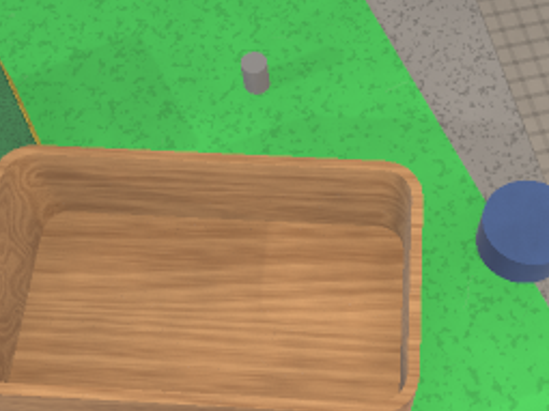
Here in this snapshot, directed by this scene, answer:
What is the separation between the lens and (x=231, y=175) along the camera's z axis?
0.455m

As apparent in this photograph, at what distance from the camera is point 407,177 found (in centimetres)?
43.2

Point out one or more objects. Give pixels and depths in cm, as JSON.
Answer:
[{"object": "bin", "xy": [194, 295], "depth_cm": 47.9}, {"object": "cap", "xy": [526, 231], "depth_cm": 45.8}]

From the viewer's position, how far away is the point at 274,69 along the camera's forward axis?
555 mm

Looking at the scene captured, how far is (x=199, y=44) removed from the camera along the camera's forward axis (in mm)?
569

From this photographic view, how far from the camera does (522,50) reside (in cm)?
159.4

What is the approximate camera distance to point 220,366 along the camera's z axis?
45.8 cm
